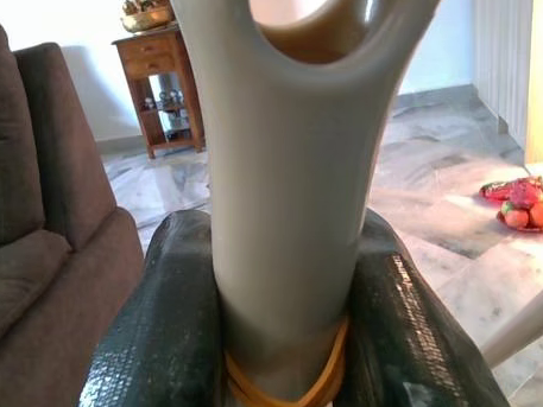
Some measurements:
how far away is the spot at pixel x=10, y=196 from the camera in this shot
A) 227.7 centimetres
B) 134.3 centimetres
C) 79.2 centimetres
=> C
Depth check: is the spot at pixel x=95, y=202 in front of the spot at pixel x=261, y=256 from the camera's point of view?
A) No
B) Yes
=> A
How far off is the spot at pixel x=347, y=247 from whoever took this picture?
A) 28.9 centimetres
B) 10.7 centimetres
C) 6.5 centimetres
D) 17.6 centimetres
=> C
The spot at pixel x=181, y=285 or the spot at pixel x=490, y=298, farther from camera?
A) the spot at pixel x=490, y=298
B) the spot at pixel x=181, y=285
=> A
